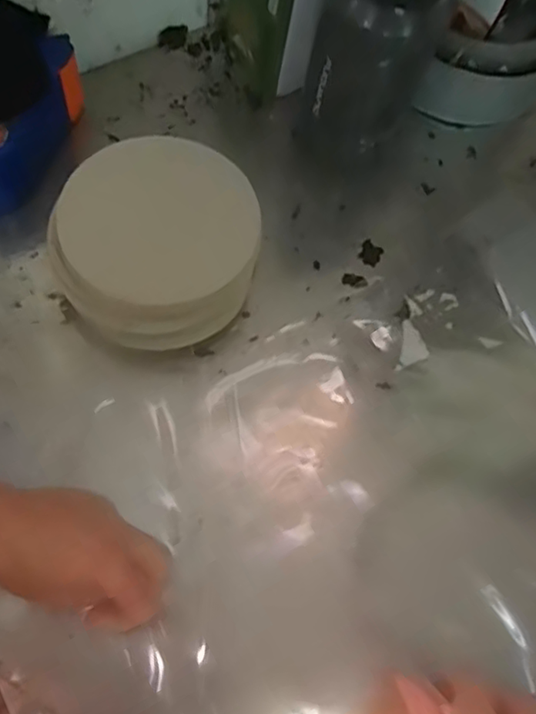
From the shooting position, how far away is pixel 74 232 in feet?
1.486

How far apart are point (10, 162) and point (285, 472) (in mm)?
333

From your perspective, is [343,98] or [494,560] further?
[343,98]

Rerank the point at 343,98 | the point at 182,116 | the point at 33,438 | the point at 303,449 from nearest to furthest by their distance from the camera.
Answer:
the point at 33,438 < the point at 303,449 < the point at 343,98 < the point at 182,116

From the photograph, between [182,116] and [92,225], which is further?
[182,116]

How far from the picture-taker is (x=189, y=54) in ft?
2.006

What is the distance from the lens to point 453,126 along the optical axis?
0.602 m

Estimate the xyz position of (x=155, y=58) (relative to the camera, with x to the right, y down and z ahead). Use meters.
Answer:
(-0.108, -0.276, 0.596)

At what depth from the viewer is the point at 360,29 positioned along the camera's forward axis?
0.478m

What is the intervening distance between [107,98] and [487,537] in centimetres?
48.0

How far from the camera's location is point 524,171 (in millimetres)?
590

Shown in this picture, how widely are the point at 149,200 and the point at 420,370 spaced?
0.241 meters

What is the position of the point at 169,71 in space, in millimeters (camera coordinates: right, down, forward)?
(-94, -261, 589)

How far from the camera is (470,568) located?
0.439m

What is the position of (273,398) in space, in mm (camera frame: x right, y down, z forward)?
(3, 34, 475)

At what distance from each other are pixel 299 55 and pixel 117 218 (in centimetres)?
21.9

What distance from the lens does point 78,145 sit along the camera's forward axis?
0.537 m

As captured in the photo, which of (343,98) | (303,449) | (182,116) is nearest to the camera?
(303,449)

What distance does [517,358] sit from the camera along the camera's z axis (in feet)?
1.626

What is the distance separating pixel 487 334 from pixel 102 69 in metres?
0.414

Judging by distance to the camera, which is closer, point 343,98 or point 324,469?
point 324,469

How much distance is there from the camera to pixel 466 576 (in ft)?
1.438

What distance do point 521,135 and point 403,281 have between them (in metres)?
0.200
